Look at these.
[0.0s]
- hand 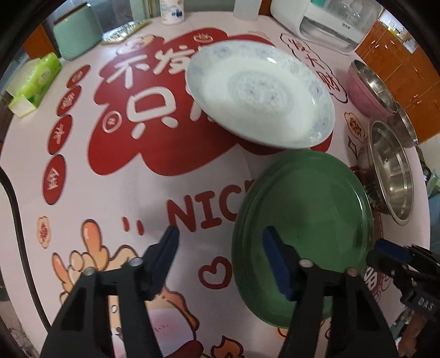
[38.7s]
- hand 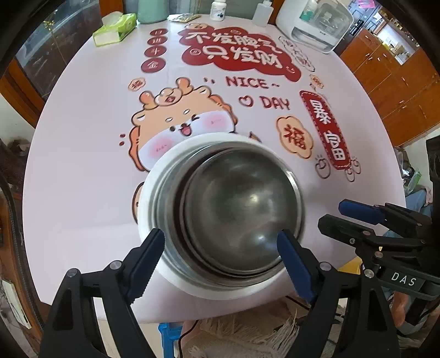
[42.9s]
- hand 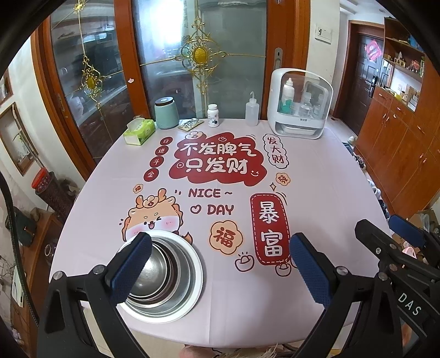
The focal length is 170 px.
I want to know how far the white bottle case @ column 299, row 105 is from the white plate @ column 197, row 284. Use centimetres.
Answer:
72.7
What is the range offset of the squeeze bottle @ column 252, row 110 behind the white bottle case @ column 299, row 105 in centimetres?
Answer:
9.6
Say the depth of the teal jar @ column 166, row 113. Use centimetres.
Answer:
69.8
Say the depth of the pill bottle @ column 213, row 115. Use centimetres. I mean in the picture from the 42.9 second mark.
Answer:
70.2
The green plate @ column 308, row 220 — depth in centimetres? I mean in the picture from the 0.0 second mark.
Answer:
14.4
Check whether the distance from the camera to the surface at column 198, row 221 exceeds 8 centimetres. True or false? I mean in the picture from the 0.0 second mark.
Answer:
True.
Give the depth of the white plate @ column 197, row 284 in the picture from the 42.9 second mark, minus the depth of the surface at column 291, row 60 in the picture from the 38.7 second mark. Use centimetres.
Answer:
-6.3
